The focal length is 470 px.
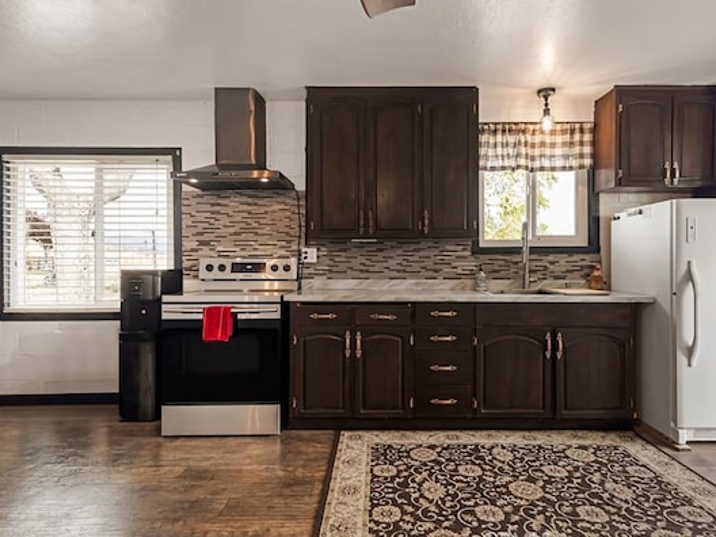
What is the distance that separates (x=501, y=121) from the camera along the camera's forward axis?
146 inches

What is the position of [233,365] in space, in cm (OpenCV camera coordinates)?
(-81, 64, 317)

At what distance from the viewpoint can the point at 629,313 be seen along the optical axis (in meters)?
3.05

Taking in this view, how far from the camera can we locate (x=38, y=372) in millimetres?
3921

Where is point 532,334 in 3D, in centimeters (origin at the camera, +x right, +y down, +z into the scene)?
(117, 44, 309)

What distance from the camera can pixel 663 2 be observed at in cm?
224

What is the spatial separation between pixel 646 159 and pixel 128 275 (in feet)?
12.6

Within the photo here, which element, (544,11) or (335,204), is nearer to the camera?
(544,11)

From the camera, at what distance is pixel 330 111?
348 centimetres

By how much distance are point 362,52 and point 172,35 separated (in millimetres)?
1093

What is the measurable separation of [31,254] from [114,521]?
269 centimetres

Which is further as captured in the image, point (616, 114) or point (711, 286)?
point (616, 114)

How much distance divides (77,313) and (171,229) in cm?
99

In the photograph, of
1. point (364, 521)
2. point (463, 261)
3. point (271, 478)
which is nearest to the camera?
point (364, 521)

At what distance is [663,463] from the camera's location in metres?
2.55

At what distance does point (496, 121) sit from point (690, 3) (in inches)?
61.7

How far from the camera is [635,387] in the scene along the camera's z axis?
3058 millimetres

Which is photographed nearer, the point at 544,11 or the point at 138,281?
the point at 544,11

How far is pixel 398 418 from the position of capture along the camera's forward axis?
124 inches

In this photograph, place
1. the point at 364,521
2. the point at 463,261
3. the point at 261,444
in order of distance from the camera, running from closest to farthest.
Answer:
the point at 364,521 < the point at 261,444 < the point at 463,261

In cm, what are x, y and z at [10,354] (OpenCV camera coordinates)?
(-275, 68, 392)

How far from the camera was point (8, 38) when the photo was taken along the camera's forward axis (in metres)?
2.80

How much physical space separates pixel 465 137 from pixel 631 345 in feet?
6.01
